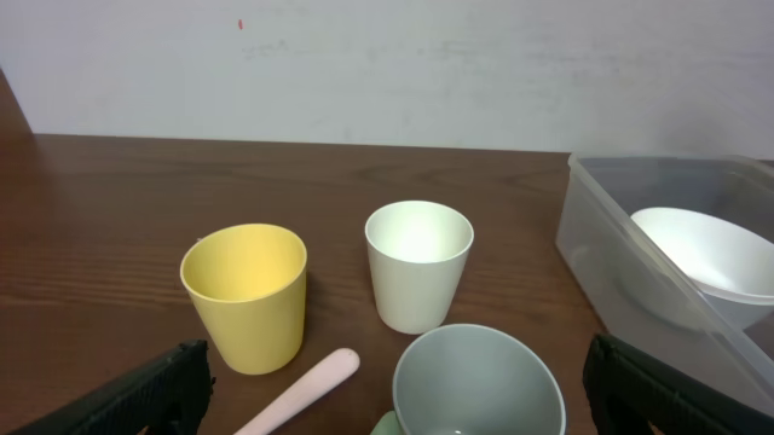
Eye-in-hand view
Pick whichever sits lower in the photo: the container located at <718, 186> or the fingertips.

the fingertips

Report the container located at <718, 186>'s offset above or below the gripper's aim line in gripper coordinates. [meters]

0.07 meters down

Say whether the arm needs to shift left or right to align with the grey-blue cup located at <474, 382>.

right

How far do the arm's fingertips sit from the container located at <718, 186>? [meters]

about 0.43 meters

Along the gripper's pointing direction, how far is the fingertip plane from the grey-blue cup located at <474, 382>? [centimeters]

about 8 centimeters

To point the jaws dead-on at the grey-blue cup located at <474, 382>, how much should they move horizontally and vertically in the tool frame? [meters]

0.05 meters right; 0.11 meters down

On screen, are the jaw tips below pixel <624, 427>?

no

